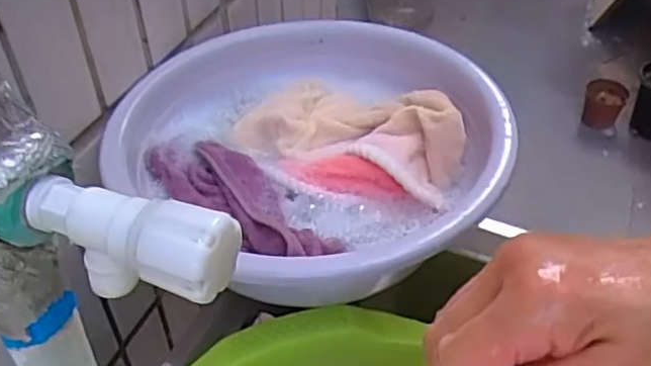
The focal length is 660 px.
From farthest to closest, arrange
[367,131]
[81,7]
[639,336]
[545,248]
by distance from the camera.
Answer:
1. [367,131]
2. [81,7]
3. [545,248]
4. [639,336]

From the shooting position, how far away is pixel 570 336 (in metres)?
0.239

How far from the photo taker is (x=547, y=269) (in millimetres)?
245

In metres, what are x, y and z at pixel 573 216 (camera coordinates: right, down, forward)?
(0.662, 0.090, 1.747)

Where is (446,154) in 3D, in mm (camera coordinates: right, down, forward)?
(101, -24, 550)

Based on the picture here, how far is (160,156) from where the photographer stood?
1.855ft

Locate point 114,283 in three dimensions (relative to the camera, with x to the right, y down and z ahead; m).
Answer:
(-0.088, 0.042, 0.276)

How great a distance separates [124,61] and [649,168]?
1568mm

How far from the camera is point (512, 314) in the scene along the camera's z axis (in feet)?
0.814

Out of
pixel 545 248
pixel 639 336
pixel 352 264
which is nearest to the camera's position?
pixel 639 336

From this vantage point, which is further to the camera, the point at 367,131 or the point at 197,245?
the point at 367,131

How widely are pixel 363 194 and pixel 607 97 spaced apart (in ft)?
5.067

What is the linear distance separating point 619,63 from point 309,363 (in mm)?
1979

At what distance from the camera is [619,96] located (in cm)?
186.2

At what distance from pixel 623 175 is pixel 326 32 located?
53.20 inches

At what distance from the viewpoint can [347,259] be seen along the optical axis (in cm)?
42.6

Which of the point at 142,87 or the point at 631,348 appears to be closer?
the point at 631,348

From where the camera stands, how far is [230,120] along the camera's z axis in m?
0.623

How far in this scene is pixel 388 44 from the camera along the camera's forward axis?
0.646 meters

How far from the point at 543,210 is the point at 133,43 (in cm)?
138.6

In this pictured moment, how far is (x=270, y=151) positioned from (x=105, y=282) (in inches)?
12.20

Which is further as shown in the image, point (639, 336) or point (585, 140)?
point (585, 140)

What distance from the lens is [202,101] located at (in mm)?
631
